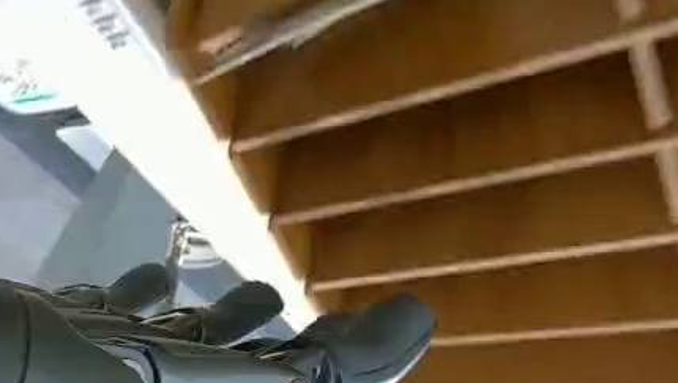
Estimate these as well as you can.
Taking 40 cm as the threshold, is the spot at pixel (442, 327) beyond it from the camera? No.
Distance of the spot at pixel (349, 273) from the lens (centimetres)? Roughly 20.0 cm.
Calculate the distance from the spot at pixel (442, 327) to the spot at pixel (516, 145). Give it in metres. Roughly 0.063 m.
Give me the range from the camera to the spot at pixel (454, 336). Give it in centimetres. Roughly 20.4 cm.
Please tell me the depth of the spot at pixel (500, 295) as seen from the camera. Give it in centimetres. Roughly 20.6 cm.
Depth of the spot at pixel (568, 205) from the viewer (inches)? Roughly 7.2 in.
